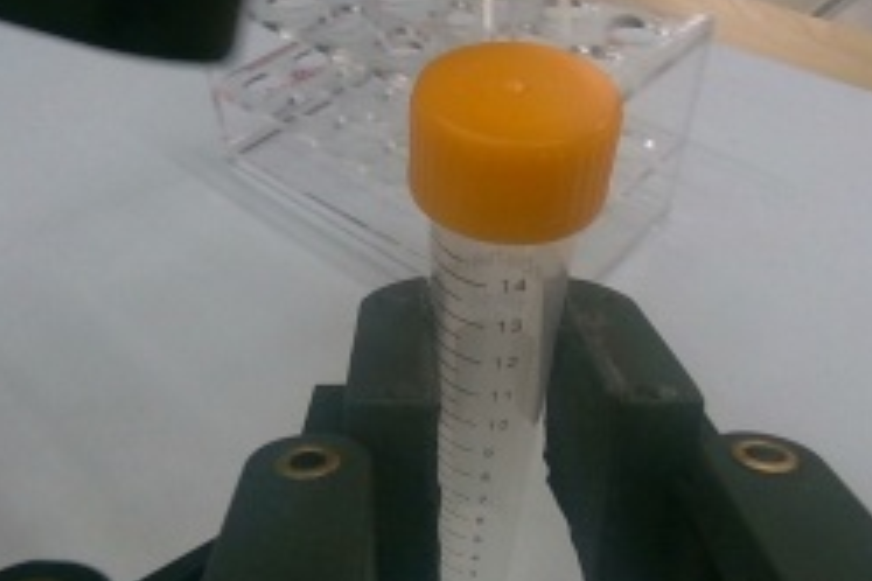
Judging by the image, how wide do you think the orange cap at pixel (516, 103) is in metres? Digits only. 0.018
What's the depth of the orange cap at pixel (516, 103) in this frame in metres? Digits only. 0.067
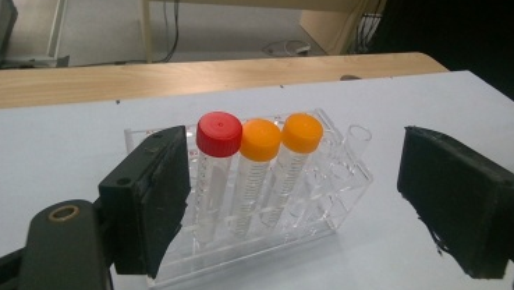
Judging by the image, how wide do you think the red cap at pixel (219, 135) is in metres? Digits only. 0.020
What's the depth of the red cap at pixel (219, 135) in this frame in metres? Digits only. 0.133
